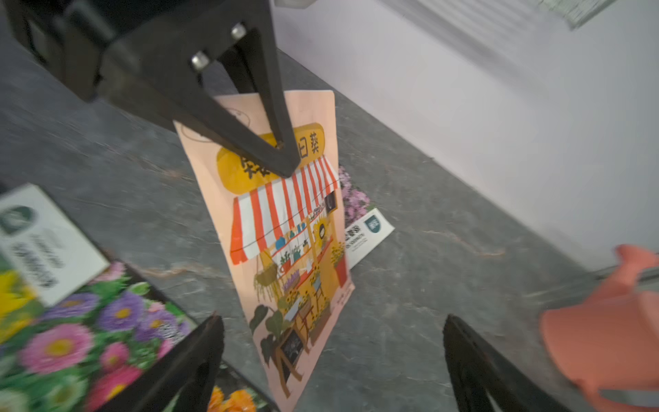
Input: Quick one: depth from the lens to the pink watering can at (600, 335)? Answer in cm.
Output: 29.6
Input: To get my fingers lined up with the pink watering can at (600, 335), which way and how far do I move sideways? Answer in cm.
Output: right: 34.5
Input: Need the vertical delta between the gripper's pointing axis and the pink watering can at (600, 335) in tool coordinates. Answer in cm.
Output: down: 19.0
